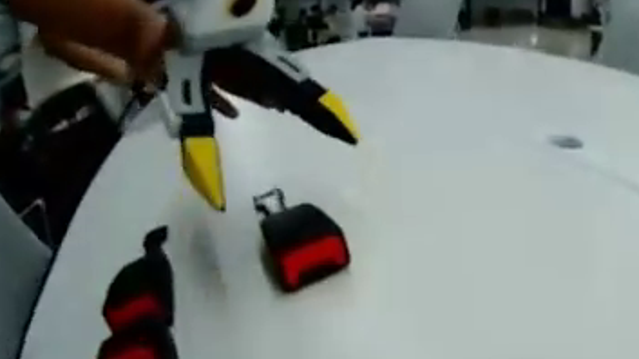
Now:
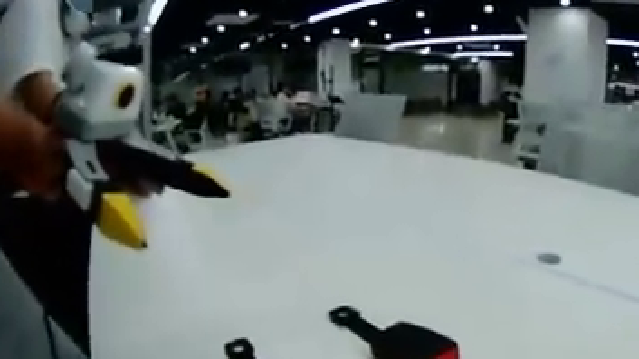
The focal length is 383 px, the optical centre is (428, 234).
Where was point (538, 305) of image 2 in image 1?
[520, 199]
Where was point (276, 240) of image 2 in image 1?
[264, 131]
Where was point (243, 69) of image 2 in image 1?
out of view
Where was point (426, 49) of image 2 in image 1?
out of view
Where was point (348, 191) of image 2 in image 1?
[370, 81]
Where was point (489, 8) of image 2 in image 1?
out of view
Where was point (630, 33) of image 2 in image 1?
out of view
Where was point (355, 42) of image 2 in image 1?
out of view
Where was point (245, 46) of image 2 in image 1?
out of view
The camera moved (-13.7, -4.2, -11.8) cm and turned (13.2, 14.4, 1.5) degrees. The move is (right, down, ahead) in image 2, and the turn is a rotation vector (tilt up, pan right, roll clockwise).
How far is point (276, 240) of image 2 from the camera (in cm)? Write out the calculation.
Match in image 1: (264, 131)
Lens distortion: too large to triangulate
Depth ≈ 60.5 cm
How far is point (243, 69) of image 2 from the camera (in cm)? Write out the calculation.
Match in image 1: out of view, so can't triangulate
Depth ≈ 556.8 cm
